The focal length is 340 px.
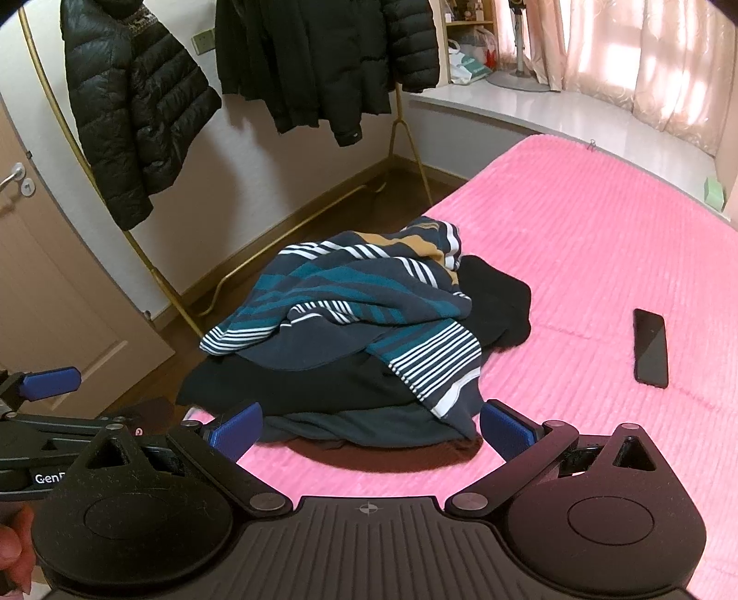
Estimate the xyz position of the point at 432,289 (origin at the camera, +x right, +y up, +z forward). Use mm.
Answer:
(93, 33, 478)

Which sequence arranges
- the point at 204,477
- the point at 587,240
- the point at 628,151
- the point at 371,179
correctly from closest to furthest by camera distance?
1. the point at 204,477
2. the point at 587,240
3. the point at 628,151
4. the point at 371,179

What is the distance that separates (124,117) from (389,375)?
0.70 m

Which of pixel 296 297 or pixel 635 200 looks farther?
pixel 635 200

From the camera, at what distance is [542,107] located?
4.078 feet

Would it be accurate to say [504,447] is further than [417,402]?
No

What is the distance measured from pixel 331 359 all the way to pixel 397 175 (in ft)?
5.55

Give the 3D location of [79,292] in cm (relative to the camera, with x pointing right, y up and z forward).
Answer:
(-107.3, 7.4, 92.2)

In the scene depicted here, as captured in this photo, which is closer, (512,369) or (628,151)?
(512,369)

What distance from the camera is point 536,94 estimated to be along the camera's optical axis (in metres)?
1.37

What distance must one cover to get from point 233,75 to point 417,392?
121.4 centimetres

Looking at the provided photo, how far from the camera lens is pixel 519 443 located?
0.09m

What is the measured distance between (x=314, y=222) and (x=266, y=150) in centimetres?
47.6

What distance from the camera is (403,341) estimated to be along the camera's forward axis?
17.07 inches

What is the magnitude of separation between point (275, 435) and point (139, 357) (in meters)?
1.17

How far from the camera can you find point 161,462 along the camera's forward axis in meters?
0.07

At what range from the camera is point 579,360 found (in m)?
0.49

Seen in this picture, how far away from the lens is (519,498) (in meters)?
0.05

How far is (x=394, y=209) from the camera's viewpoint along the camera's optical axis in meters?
1.67

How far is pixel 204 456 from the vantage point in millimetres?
68

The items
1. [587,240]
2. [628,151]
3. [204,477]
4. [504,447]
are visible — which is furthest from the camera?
[628,151]

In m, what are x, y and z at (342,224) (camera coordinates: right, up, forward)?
(-0.128, 0.441, 1.655)

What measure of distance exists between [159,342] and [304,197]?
0.99 m
